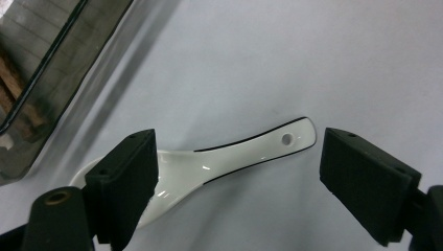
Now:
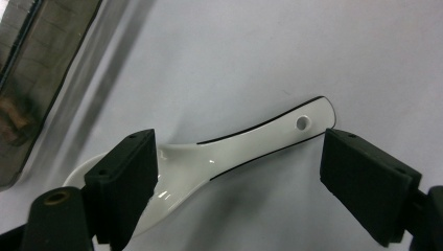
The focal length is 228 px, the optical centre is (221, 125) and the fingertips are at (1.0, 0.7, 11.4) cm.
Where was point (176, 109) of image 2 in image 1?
[178, 119]
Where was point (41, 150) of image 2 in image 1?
[51, 147]
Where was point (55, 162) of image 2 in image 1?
[63, 160]
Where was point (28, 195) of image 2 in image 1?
[34, 189]
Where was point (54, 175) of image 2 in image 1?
[61, 172]
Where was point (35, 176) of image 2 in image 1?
[42, 171]
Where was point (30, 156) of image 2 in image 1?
[41, 152]
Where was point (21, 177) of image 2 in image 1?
[29, 171]
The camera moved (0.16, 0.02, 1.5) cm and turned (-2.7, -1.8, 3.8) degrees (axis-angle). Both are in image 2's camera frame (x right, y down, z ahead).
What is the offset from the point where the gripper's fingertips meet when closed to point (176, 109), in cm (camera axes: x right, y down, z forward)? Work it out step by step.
Match in image 1: (178, 119)
Lens distortion: small
With the camera's turn undone = (178, 119) rotated by (2.7, 1.8, -3.8) degrees = (185, 111)
Shift in x = 185 - 176 = 9 px, too small to triangulate
Estimated depth ≈ 11.6 cm
Right of the camera = (x - centre x) · depth / focal length = (176 - 221) · 11.6 / 228 = -2.3 cm
Down from the camera = (y - centre y) · depth / focal length = (109 - 125) · 11.6 / 228 = -0.8 cm
Offset = (right, down, depth) - fingertips = (-2.3, -0.8, 11.6) - (1.0, 0.7, 11.4) = (-3.3, -1.5, 0.2) cm
Would closing now pinch that exact spot? maybe
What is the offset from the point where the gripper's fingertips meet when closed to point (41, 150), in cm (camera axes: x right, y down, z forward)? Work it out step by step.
Match in image 1: (51, 147)
Lens distortion: small
With the camera's turn undone = (51, 147) rotated by (2.7, 1.8, -3.8) degrees = (64, 147)
Shift in x = 64 - 41 = 23 px
Pixels from centre = 64 - 221 = -157 px
Depth = (focal length · move right - pixels from centre · move ahead) / shift = (228 · 0.16 - (-157) · 1.5) / 23 = (36.48 - (-235.5)) / 23 = 271.98 / 23 = 11.8 cm
Right of the camera ≈ -9.5 cm
Down from the camera ≈ 1.3 cm
Offset = (right, down, depth) - fingertips = (-9.5, 1.3, 11.8) - (1.0, 0.7, 11.4) = (-10.5, 0.6, 0.4) cm
Would closing now pinch that exact spot? no
